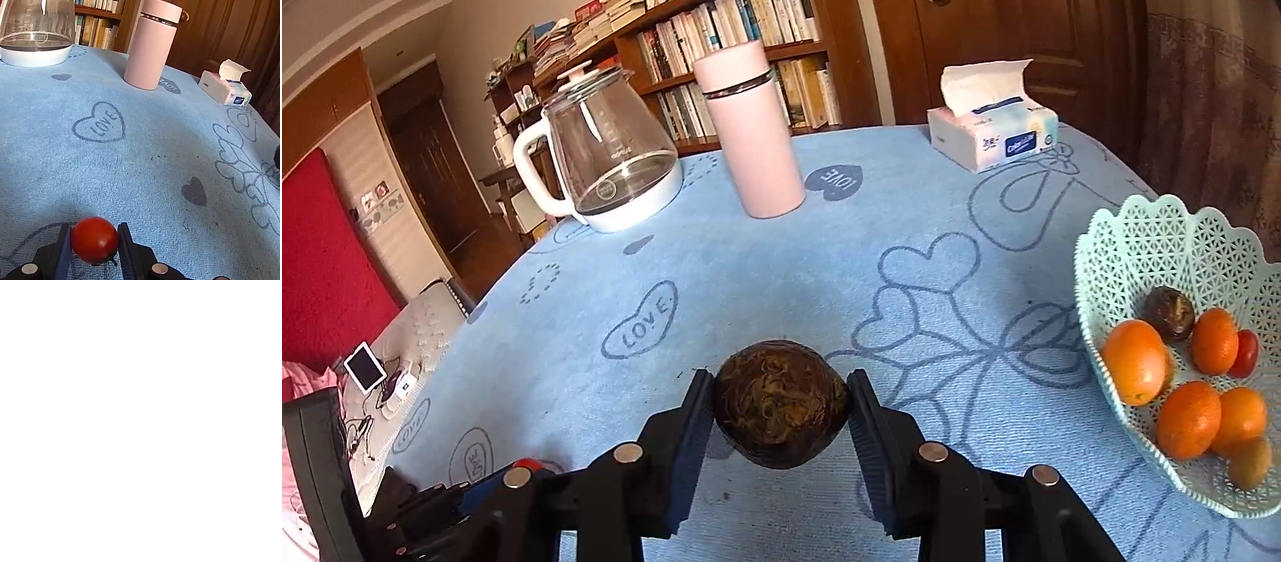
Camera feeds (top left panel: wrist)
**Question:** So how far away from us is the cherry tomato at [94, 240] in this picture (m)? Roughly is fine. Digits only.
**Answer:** 0.10

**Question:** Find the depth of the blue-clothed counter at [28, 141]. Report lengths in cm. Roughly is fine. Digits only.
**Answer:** 17

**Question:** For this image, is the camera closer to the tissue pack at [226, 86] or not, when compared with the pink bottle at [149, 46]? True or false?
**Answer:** False.

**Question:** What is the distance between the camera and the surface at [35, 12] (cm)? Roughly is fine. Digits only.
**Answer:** 28

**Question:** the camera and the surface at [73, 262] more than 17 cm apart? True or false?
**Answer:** False.

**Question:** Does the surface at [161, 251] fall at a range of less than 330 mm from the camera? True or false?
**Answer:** True.

